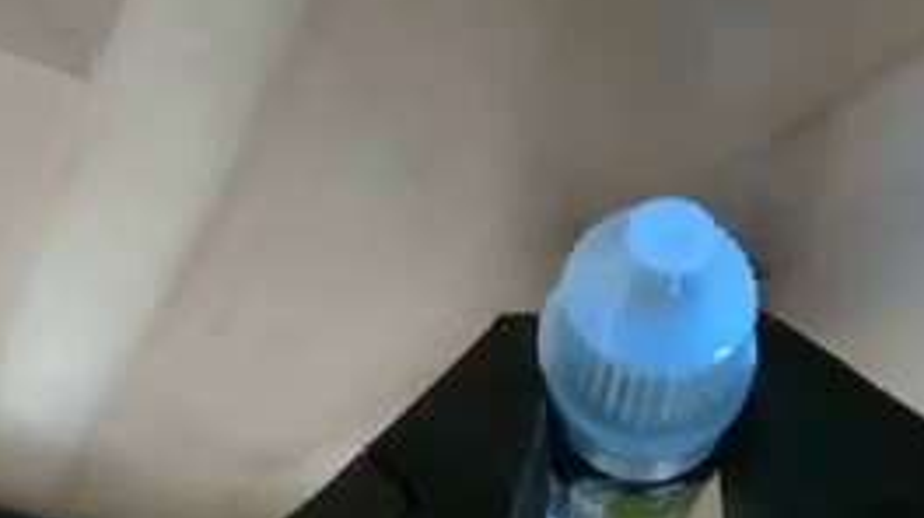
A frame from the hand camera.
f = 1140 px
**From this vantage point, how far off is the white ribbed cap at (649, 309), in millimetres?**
about 84mm

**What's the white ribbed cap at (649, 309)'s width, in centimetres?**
about 1.6cm

